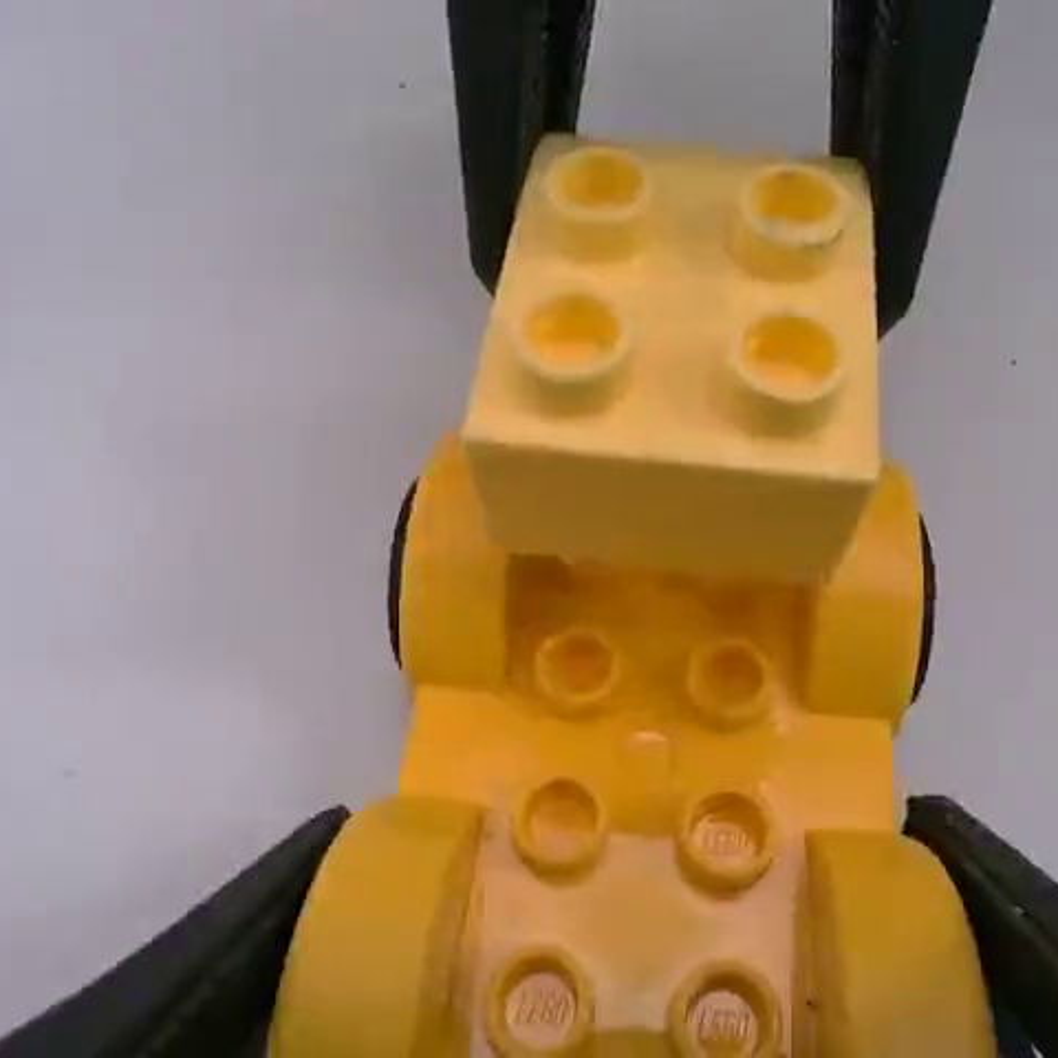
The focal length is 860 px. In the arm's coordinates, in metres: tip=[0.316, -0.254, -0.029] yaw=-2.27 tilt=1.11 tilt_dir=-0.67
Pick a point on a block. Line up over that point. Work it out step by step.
Block: pixel (671, 417)
Where the gripper would land: (633, 849)
Error right in the picture ≈ 0.005 m
Error up in the picture ≈ 0.017 m
Picture right, in the arm's axes = (cos(yaw), sin(yaw)) = (cos(-2.27), sin(-2.27)) = (-0.644, -0.765)
Picture up, in the arm's axes = (-sin(yaw), cos(yaw)) = (0.765, -0.644)
Move = error right × picture right + error up × picture up = 0.005 × (-0.644, -0.765) + 0.017 × (0.765, -0.644) = (0.010, -0.015) m
New position = tip + move = (0.316, -0.254) + (0.010, -0.015) = (0.326, -0.269) m
Length of the move = √(0.010² + (-0.015)²) = 0.018 m
Lined up before moving (within 0.02 m)? 0.018 < 0.02, so yes
